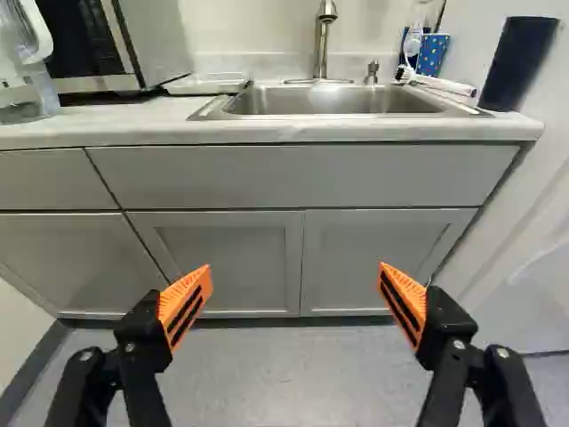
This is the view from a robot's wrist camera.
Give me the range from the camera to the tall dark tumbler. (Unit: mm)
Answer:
399 mm.
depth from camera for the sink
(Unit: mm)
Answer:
787 mm or so.
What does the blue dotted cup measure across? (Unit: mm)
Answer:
Roughly 77 mm.
